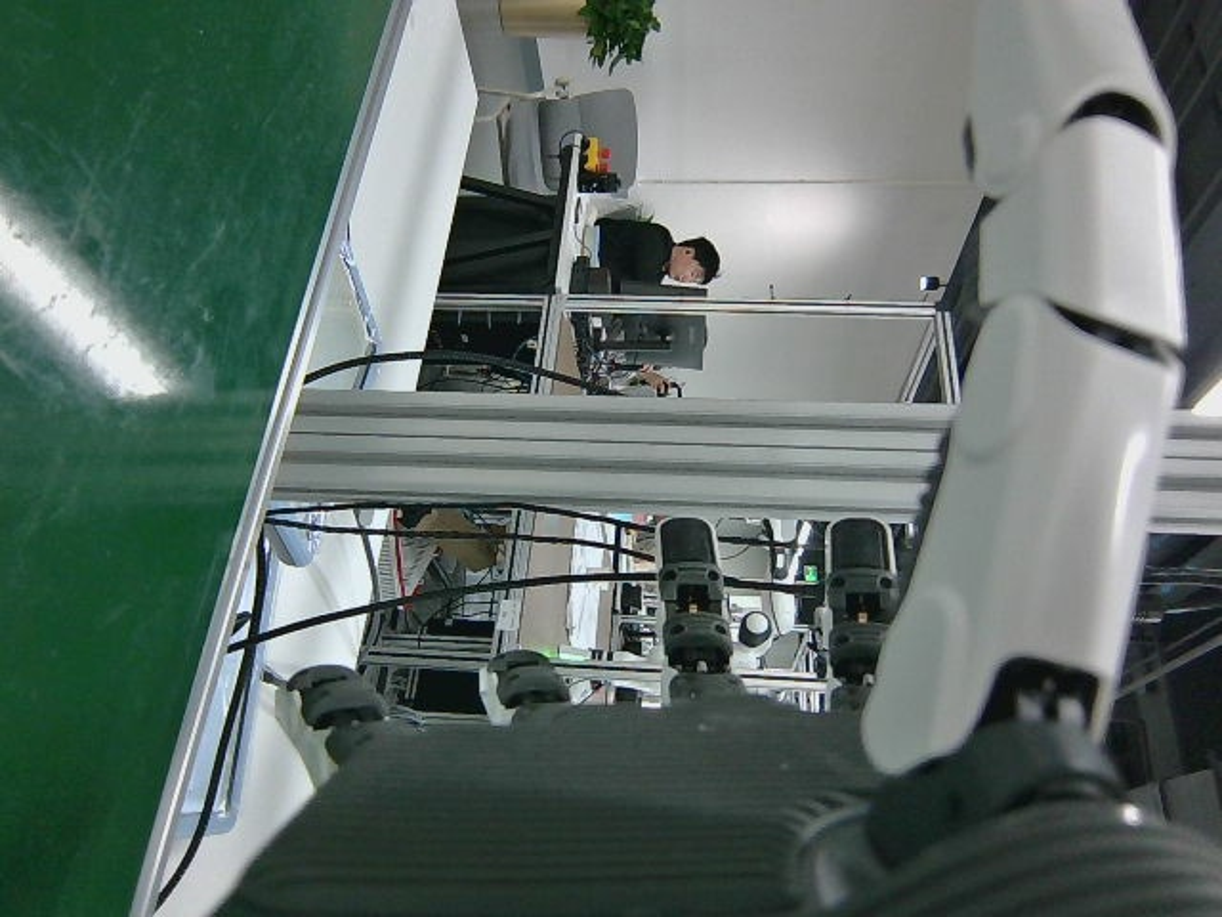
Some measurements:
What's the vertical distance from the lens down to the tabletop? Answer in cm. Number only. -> 14.5
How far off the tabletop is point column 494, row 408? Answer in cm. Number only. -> 5.7
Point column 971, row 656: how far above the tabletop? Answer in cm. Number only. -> 17.9
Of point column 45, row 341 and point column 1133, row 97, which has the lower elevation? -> point column 45, row 341
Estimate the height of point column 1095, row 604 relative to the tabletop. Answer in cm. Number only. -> 18.9
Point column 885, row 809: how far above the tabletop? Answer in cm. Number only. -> 17.2
